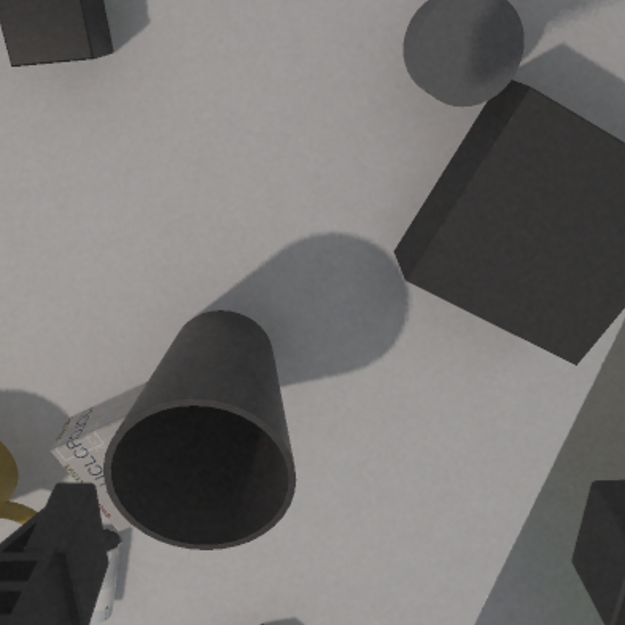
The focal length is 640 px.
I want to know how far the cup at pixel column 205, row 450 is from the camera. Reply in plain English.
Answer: About 314 mm.
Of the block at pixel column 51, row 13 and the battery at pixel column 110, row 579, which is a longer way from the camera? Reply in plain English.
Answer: The battery is more distant.
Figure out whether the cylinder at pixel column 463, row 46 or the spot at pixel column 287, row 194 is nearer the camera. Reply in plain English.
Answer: The cylinder at pixel column 463, row 46, I think.
